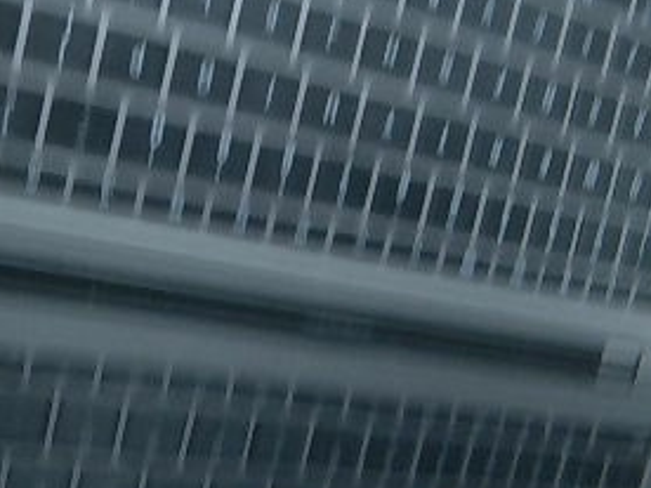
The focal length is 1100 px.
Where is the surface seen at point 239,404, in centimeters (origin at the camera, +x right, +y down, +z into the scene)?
(-2.0, 3.7, 25.5)

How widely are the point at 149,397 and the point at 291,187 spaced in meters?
0.078

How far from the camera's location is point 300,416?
0.259 m

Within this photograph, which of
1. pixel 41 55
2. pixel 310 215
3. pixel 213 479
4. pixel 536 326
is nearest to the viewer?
pixel 213 479

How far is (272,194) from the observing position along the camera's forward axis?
0.293 m

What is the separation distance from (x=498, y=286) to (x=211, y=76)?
0.114 metres

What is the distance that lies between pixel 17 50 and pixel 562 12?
16.3cm

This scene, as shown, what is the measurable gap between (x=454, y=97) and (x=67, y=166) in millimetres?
115

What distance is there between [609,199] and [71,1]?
0.182 metres

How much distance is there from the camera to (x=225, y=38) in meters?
0.278

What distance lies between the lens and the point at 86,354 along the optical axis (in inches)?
9.84

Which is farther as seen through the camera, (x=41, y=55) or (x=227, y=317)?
(x=227, y=317)

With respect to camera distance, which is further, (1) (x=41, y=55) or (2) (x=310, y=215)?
(2) (x=310, y=215)

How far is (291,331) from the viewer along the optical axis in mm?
306

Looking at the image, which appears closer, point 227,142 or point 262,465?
point 262,465

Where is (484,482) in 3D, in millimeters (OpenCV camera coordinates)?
(36, 55, 262)

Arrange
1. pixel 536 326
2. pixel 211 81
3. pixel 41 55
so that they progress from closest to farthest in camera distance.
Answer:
1. pixel 41 55
2. pixel 211 81
3. pixel 536 326

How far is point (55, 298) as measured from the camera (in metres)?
0.271

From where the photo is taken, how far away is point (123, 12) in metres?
0.263

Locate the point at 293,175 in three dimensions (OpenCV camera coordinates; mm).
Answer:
(-9, -18, 295)

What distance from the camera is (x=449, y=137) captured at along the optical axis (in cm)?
31.7

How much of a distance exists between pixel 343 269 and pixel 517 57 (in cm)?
8.2

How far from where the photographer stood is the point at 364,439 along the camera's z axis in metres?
0.261
